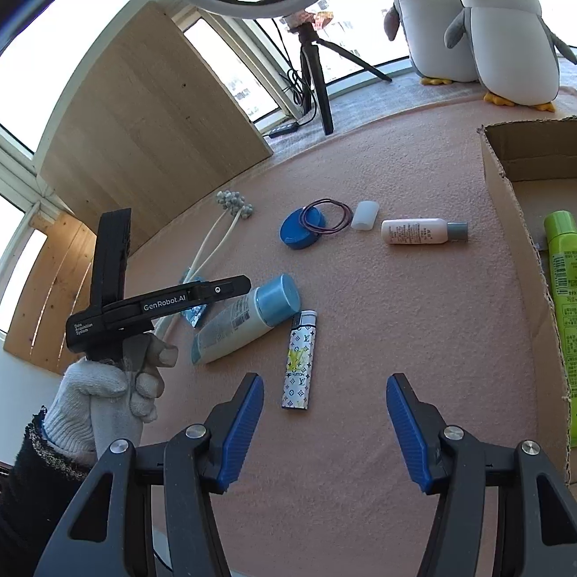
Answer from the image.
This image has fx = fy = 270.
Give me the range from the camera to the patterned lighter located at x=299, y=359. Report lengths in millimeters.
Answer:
It's roughly 215 millimeters from the lens.
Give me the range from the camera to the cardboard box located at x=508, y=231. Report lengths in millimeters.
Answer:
It's roughly 160 millimeters from the lens.
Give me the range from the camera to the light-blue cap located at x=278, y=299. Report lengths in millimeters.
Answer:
It's roughly 226 millimeters from the lens.
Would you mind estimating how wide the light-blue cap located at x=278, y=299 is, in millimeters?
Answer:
Around 38 millimeters across.
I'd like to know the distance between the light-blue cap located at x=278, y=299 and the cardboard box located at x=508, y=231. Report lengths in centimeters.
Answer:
About 19 centimeters.
